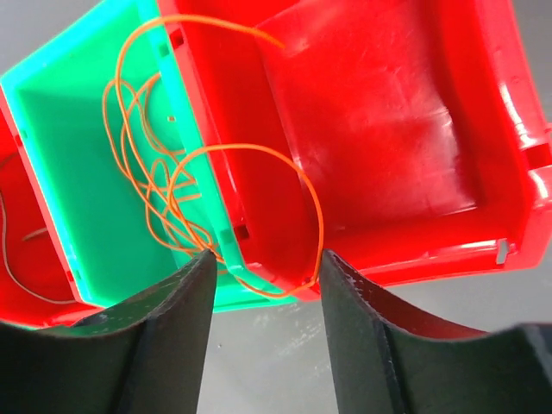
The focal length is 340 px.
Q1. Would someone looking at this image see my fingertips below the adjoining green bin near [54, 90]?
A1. yes

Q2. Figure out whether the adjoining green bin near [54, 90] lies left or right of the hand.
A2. left

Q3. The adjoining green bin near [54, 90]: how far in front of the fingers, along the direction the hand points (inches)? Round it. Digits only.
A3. 4

